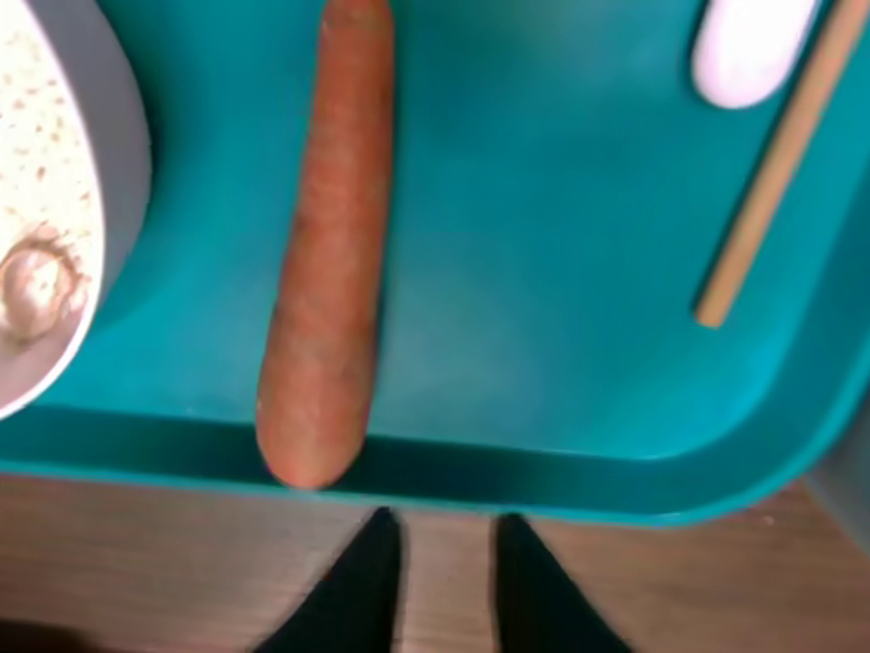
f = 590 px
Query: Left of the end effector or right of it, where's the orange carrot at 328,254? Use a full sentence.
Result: To grasp the orange carrot at 328,254, the jaws have to slide left.
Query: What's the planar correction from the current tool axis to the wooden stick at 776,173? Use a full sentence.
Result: To line the gripper up with the wooden stick at 776,173 in its own frame, it should move 7.9 cm right and 4.4 cm up.
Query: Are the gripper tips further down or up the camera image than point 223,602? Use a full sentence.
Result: The gripper tips are further up in the camera image.
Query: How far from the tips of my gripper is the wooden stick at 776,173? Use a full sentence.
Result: The gap between the jaw tips and the wooden stick at 776,173 is about 11.5 cm.
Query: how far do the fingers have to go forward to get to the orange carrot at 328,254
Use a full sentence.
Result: For the fingertips to be even with the orange carrot at 328,254, the arm must advance 5.5 cm.
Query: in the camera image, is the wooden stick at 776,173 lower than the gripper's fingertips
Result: No.
